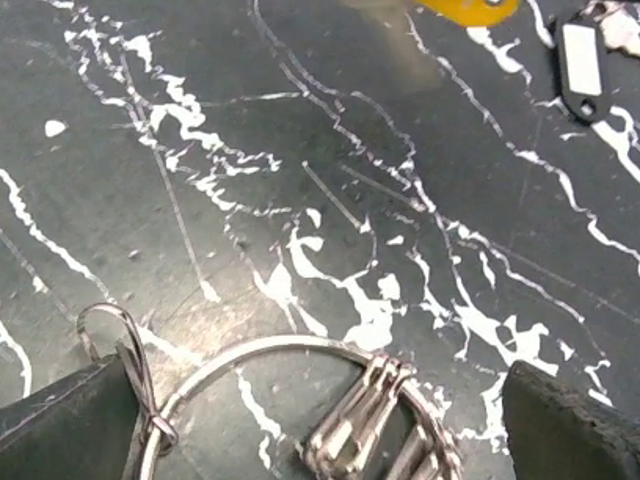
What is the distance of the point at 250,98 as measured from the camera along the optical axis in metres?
0.191

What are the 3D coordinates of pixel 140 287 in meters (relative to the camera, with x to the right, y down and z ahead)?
(-0.047, 0.013, 0.160)

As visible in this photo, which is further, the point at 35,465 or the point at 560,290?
the point at 560,290

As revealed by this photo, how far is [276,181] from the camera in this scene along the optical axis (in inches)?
7.24

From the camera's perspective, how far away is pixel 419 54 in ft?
0.719

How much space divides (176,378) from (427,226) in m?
0.090

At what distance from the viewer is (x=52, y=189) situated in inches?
6.40

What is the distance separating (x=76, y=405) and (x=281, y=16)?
0.472 ft

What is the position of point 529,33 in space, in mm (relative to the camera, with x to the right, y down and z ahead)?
(80, -78, 241)

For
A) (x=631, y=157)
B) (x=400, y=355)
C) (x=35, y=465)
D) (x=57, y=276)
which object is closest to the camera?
(x=35, y=465)

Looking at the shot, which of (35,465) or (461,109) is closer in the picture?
(35,465)

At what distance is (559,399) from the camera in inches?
4.46

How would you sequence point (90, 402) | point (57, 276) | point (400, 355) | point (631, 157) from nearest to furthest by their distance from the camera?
point (90, 402) < point (57, 276) < point (400, 355) < point (631, 157)

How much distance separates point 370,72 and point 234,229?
7.5 cm

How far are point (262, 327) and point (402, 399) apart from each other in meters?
0.045

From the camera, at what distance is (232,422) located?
155 mm

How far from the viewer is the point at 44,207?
160mm

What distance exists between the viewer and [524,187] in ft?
0.699

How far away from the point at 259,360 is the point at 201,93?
0.081m

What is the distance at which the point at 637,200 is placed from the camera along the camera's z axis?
8.99 inches

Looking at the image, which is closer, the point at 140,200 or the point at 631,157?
the point at 140,200

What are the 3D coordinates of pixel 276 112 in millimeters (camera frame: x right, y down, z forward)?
(-13, -39, 193)

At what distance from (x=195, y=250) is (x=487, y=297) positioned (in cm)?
9.1
